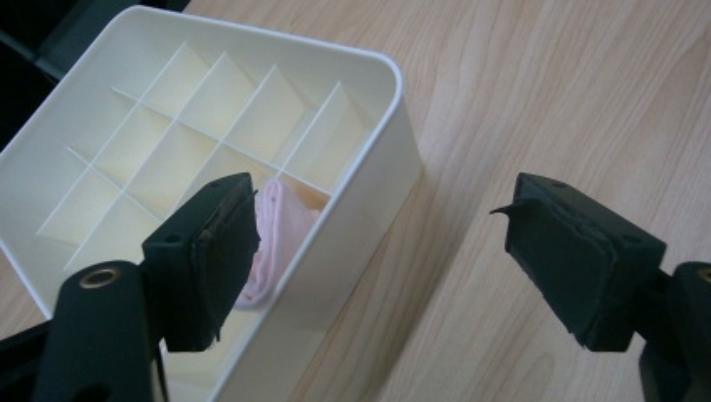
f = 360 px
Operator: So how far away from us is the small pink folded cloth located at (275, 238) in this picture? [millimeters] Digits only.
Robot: 155
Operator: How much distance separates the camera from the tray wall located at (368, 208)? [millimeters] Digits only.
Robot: 180
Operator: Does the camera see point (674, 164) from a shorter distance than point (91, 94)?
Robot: Yes.
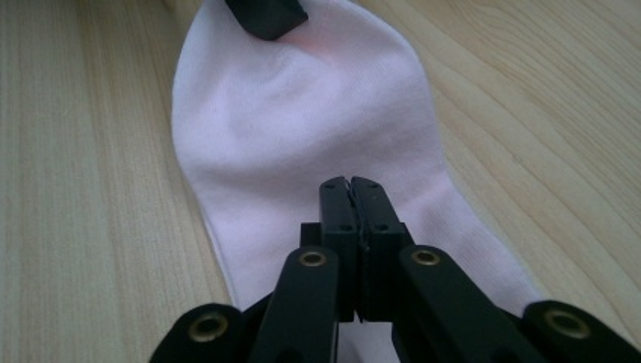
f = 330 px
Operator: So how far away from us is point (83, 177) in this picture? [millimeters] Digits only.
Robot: 118
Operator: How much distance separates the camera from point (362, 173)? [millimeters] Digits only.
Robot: 106
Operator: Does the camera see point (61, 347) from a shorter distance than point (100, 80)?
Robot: Yes.
